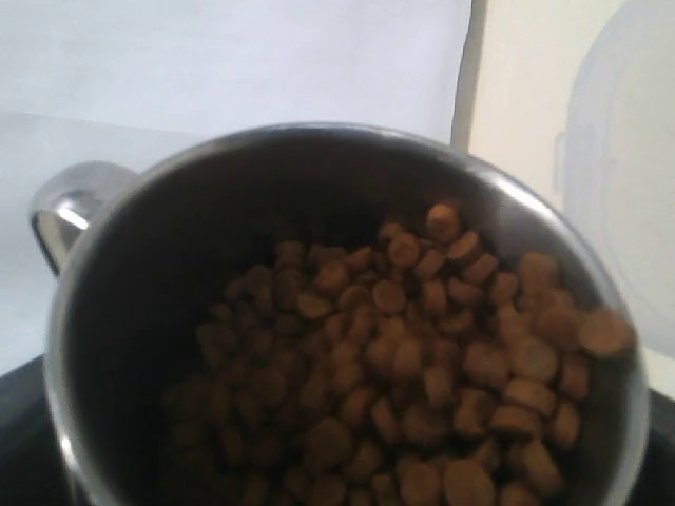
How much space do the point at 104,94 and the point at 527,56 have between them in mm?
290

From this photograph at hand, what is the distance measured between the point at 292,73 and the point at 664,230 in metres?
0.254

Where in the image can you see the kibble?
(422, 368)

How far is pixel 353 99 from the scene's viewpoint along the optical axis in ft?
1.299

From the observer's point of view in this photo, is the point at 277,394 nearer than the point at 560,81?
Yes

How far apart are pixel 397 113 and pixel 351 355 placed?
0.346 metres

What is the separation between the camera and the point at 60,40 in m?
0.313

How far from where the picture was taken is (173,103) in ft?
1.138

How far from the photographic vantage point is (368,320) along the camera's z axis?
97 millimetres

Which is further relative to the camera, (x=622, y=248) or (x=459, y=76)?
(x=459, y=76)

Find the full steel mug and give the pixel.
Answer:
[117, 349]

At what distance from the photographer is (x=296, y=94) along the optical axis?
0.378 metres

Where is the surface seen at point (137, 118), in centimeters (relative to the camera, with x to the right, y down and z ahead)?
(-12.9, -7.2, 34.1)

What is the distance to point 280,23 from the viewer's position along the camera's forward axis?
35.9cm

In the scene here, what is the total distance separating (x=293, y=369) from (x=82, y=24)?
309 mm

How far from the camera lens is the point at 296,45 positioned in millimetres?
368

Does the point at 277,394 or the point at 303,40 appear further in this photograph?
the point at 303,40

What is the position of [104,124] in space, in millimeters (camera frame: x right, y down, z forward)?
(-148, -67, 335)

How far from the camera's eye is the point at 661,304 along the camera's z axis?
296mm
